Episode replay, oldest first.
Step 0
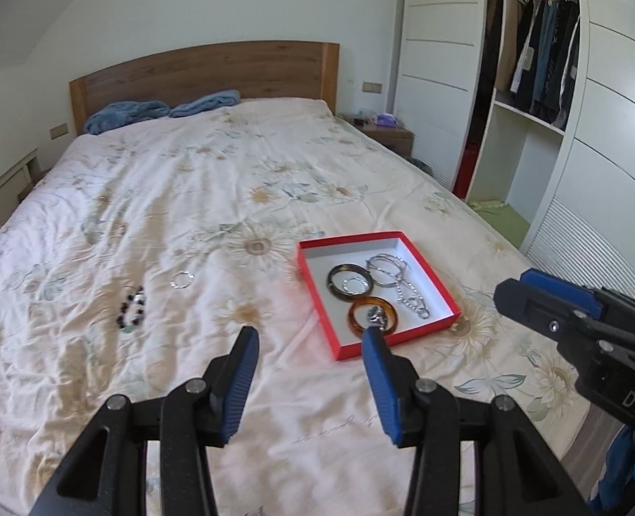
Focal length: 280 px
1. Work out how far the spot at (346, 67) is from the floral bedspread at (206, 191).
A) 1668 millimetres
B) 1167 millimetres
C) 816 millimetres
A
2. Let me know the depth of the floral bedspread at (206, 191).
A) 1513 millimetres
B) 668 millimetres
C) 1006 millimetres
B
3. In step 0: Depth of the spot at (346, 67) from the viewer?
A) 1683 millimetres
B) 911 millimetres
A
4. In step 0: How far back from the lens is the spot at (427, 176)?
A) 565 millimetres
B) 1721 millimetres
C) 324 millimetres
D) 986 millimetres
D
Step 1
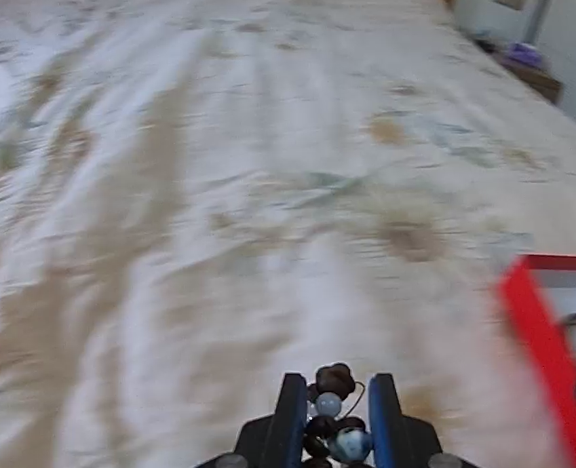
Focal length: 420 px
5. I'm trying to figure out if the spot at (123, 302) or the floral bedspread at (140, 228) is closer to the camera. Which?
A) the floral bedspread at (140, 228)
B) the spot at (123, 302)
B
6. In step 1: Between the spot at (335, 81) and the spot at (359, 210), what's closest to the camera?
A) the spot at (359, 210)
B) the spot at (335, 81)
A
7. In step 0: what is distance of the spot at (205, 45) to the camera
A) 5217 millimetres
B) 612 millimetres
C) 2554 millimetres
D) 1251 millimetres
D
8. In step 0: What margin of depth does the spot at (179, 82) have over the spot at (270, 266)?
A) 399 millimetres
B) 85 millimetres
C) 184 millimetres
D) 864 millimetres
D
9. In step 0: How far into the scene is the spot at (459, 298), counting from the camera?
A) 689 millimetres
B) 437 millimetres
B
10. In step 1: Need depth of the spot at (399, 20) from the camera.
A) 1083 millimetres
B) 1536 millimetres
A
